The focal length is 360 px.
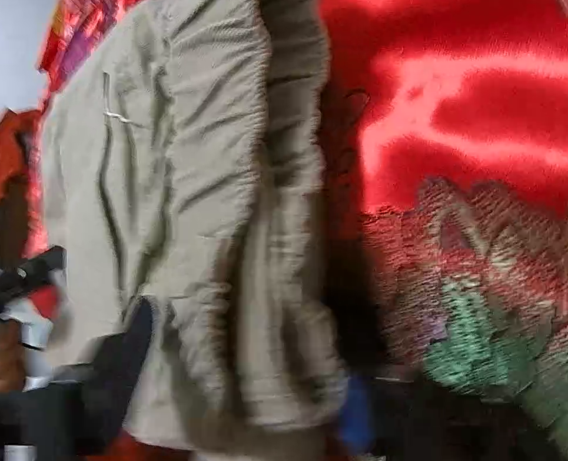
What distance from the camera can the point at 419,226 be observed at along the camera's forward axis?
88 mm

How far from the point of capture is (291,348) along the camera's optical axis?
10.2 cm

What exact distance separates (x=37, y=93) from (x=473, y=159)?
2414 mm

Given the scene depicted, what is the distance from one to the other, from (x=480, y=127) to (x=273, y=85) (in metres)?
0.064

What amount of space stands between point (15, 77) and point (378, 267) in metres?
2.442

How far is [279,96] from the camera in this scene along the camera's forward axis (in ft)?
0.354

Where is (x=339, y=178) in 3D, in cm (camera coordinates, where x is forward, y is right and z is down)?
(10.7, 1.7, -1.5)

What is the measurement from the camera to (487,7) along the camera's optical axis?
69 millimetres

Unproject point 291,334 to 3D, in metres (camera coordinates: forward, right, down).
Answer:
(0.103, 0.003, 0.030)

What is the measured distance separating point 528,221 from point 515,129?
0.020 m

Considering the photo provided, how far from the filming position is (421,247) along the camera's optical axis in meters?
0.088

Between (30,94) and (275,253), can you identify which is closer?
(275,253)

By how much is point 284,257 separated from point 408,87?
0.059 metres

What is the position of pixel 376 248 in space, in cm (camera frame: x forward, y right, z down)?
(9.8, 2.6, 0.5)

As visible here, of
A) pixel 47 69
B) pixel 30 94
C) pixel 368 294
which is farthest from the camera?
pixel 30 94

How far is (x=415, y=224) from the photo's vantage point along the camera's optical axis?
8.9cm

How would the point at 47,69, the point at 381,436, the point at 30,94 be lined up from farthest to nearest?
the point at 30,94, the point at 47,69, the point at 381,436

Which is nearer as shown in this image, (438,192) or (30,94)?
(438,192)

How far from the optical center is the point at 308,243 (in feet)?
0.341

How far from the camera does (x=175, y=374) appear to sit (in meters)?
0.107

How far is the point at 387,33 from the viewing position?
0.301 feet

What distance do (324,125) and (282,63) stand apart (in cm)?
2.4
